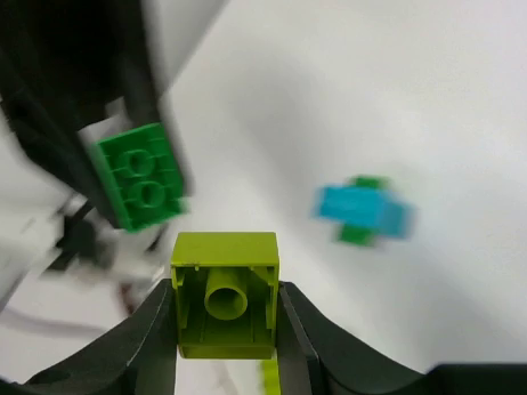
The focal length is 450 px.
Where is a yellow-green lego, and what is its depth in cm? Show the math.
Pixel: (224, 271)
Endpoints: (225, 233), (225, 357)
Size in pixels = 357 - 233 = 124 px
Physical size ≈ 4.1 cm
Distance from the camera = focal length * physical size / size in pixels = 450 * 4.1 / 124 = 14.9 cm
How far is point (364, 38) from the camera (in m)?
0.492
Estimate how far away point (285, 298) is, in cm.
12.4
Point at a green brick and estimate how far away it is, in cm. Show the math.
Pixel: (135, 162)
Endpoints: (124, 132), (158, 223)
Size in pixels = sqrt((158 - 124)^2 + (223 - 132)^2) = 97 px
Physical size ≈ 4.8 cm
Distance from the camera = focal length * physical size / size in pixels = 450 * 4.8 / 97 = 22.3 cm
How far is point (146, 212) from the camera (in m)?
0.228
